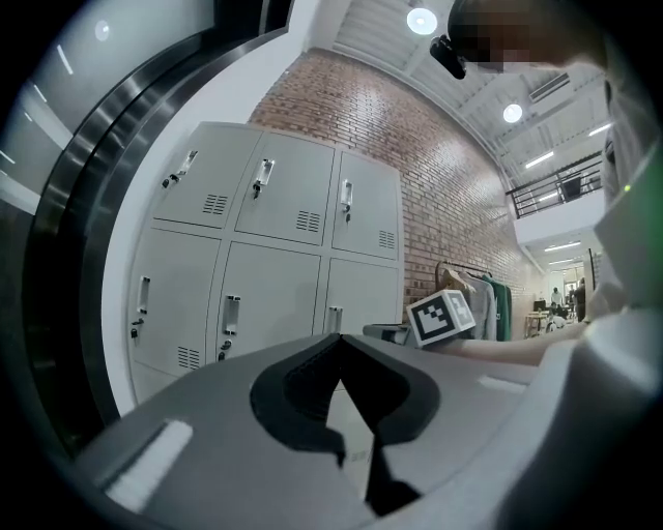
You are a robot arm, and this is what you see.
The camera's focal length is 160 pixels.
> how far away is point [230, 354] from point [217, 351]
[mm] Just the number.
39
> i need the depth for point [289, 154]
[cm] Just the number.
47.8
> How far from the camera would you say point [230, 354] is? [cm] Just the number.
34.4
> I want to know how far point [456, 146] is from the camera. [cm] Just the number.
154.6
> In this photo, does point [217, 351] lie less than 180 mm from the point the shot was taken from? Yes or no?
no
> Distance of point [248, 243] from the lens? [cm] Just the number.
40.1
